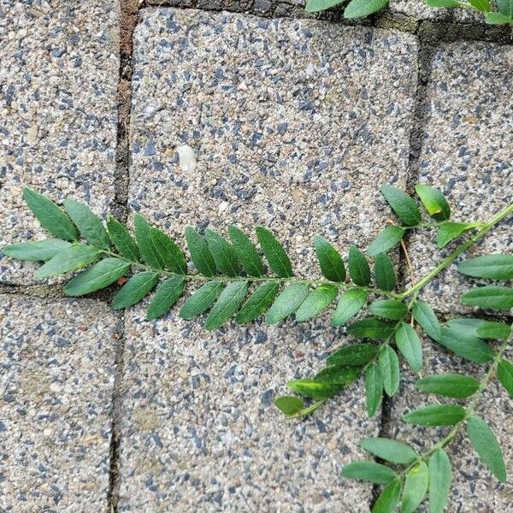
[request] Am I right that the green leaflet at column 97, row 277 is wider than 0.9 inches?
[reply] no
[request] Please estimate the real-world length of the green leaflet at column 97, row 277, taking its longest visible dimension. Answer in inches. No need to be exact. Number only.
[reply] 1
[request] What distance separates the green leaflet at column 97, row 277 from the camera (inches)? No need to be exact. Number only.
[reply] 17
